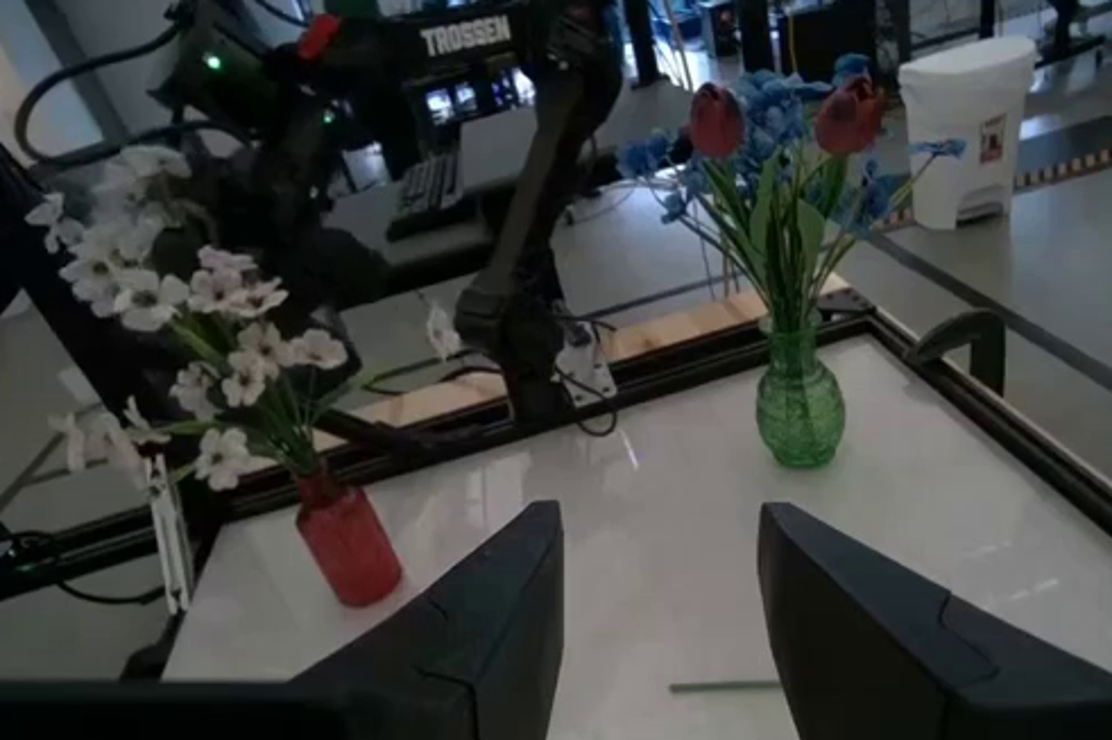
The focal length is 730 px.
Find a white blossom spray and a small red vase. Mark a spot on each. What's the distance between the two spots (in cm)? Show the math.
White blossom spray: at (184, 313), depth ≈ 45.4 cm
Small red vase: at (349, 541), depth ≈ 59.2 cm
Difference in the image plane ≈ 17.9 cm
Depth difference = 59.2 − 45.4 = 13.8 cm
Distance = √(difference in the image plane² + depth difference²) = √(17.9² + 13.8²) = 22.6 cm
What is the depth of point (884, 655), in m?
0.066
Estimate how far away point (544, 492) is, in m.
0.693
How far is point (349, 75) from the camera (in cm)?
54.6
